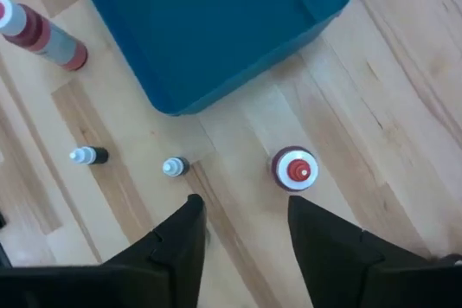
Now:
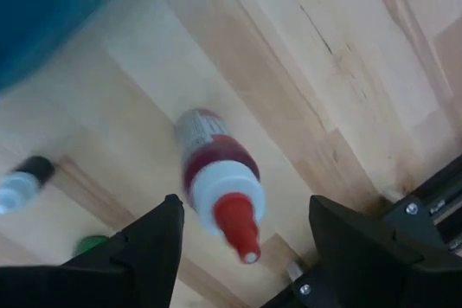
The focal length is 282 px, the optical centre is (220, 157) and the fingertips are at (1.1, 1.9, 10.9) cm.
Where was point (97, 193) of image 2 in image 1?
[208, 191]
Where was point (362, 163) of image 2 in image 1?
[411, 220]
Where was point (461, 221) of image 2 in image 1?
out of view
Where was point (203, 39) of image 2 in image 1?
[299, 113]
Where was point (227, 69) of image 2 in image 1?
[310, 131]
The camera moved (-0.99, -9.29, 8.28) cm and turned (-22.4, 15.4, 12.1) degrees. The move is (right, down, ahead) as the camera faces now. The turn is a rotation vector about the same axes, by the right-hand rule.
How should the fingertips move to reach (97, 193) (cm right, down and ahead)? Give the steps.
In image 1: (208, 191)
Lens distortion: small
Without the rotation = (208, 191) rotated by (22.4, -15.4, -12.1) degrees = (123, 88)
Disparity in y = 88 - 193 = -105 px
Pixels from centre = 88 - 157 = -69 px
Depth = (focal length × move down - pixels from centre × move ahead) / disparity = (282 × (-9.29) - (-69) × 8.28) / (-105) = (-2619.78 - (-571.32)) / (-105) = -2048.46 / (-105) = 19.5 cm
Right of the camera = (x - centre x) × depth / focal length = (97 - 220) × 19.5 / 282 = -8.5 cm
Down from the camera = (y - centre y) × depth / focal length = (193 - 157) × 19.5 / 282 = 2.5 cm
From the fingertips = (right, down, depth) - fingertips = (-8.5, 2.5, 19.5) - (1.1, 1.9, 10.9) = (-9.6, 0.6, 8.6) cm
If I closed now, would that point be between the fingertips? no
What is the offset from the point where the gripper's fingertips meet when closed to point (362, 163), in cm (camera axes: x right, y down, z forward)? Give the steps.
In image 1: (411, 220)
Lens distortion: small
Without the rotation = (411, 220) rotated by (22.4, -15.4, -12.1) degrees = (314, 78)
Disparity in y = 78 - 163 = -85 px
Pixels from centre = 78 - 157 = -79 px
Depth = (focal length × move down - pixels from centre × move ahead) / disparity = (282 × (-9.29) - (-79) × 8.28) / (-85) = (-2619.78 - (-654.12)) / (-85) = -1965.66 / (-85) = 23.1 cm
Right of the camera = (x - centre x) × depth / focal length = (362 - 220) × 23.1 / 282 = 11.6 cm
Down from the camera = (y - centre y) × depth / focal length = (163 - 157) × 23.1 / 282 = 0.5 cm
From the fingertips = (right, down, depth) - fingertips = (11.6, 0.5, 23.1) - (1.1, 1.9, 10.9) = (10.5, -1.4, 12.2) cm
If I closed now, would that point be between the fingertips? no
